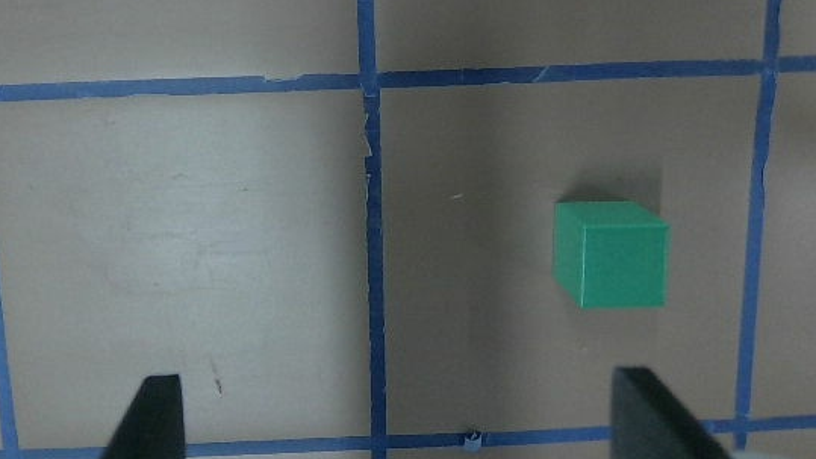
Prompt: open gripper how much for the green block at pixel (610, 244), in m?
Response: 0.065m

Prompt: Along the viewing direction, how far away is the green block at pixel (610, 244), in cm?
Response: 39.3cm

